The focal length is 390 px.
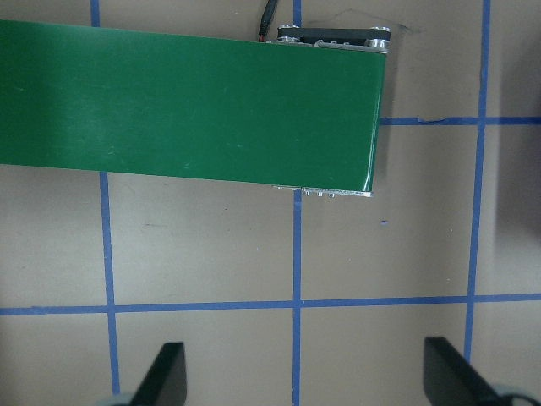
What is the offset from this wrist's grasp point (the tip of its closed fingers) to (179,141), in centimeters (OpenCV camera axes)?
(-11.5, -12.4, 26.3)

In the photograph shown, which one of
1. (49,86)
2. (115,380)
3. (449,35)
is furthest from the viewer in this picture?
(115,380)

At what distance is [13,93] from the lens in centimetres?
41.2

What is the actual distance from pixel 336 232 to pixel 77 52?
0.36 metres

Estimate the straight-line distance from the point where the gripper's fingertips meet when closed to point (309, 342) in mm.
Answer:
398

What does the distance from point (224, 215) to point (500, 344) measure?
1.396 ft

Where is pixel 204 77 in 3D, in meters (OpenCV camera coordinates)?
(-0.076, -0.131, 0.417)

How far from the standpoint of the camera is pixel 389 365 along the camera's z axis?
0.54 metres

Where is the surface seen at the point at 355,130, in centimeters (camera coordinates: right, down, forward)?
(8.8, -7.7, 43.0)

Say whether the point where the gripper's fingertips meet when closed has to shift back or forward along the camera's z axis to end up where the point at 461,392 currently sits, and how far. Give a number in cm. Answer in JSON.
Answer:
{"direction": "back", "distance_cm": 4.4}

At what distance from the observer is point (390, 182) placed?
1.673 feet

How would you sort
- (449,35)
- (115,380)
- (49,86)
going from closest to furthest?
(49,86), (449,35), (115,380)

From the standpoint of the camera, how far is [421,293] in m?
0.53

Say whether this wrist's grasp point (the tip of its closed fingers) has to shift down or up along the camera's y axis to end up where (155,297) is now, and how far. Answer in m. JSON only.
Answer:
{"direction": "down", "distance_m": 0.068}

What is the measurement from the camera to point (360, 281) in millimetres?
525

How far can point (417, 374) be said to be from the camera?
1.791 feet

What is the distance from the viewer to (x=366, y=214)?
51.4cm

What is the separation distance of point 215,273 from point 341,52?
0.31 meters

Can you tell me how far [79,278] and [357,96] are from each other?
1.357ft

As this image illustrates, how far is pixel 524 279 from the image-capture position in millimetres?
536

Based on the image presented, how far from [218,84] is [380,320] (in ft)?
1.22

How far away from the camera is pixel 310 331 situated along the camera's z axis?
53.0 cm

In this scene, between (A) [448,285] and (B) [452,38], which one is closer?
(B) [452,38]

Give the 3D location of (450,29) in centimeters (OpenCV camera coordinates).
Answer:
(22.0, -21.5, 48.9)

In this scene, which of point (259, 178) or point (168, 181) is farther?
point (168, 181)

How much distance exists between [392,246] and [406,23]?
0.28 meters

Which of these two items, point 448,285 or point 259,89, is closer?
point 259,89
